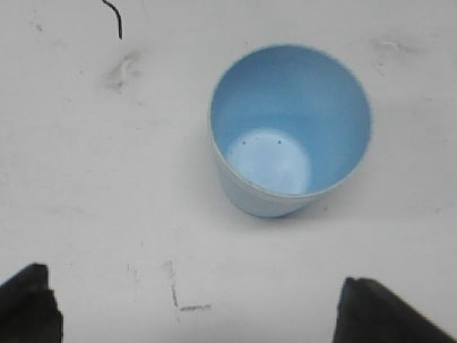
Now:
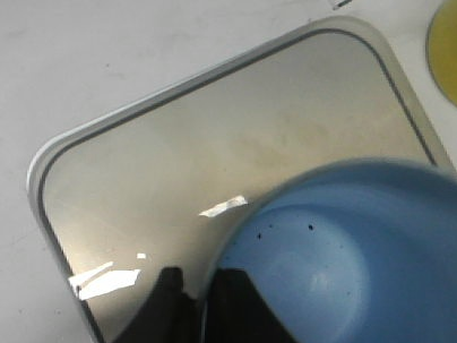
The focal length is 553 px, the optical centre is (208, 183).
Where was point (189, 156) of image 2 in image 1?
out of view
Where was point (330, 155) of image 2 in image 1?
out of view
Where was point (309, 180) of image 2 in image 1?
out of view
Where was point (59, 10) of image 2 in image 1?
out of view
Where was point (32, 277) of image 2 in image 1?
[455, 124]
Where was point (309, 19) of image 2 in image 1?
out of view
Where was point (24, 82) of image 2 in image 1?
out of view
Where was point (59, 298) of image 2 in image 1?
out of view
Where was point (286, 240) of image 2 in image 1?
out of view
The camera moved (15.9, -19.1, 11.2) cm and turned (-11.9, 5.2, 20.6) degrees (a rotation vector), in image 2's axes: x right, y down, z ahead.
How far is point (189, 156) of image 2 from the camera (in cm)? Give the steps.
In image 1: out of view, so can't triangulate
Estimated depth ≈ 19.6 cm
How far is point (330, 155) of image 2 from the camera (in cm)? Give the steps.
In image 1: out of view, so can't triangulate
Estimated depth ≈ 20.0 cm
